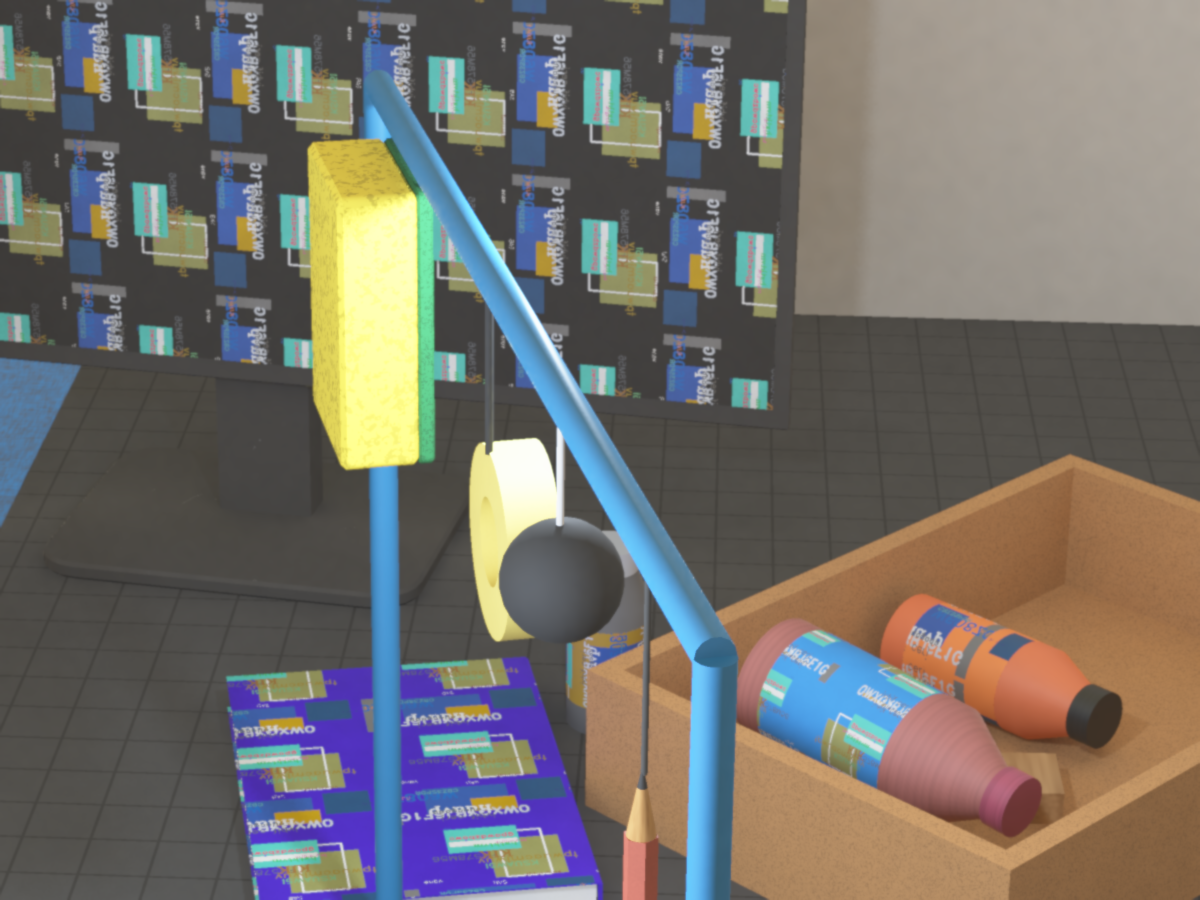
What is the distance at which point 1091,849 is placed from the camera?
1.47 m

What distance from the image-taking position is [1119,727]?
1.70 m

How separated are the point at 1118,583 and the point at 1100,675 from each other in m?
0.09

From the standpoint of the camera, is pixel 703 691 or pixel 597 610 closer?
pixel 703 691

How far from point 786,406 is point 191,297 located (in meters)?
0.34

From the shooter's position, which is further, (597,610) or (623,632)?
(623,632)

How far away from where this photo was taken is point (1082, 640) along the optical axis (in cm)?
178.6

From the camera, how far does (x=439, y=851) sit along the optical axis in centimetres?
154.0

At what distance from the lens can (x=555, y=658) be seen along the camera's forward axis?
1.76 metres

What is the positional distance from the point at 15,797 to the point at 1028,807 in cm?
49.7

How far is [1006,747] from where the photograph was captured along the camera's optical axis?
1.67 metres

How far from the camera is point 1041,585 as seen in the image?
1.83 meters

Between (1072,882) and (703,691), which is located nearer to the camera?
(703,691)

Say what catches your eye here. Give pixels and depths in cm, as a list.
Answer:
- monitor (209, 255): 183.9 cm
- bottle (881, 728): 152.5 cm

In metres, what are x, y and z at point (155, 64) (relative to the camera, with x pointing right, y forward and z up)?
(-0.243, 1.800, 0.211)

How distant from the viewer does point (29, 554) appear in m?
1.87

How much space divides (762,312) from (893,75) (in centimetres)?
43.4

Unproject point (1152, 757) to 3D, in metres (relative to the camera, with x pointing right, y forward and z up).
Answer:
(0.280, 1.666, -0.156)
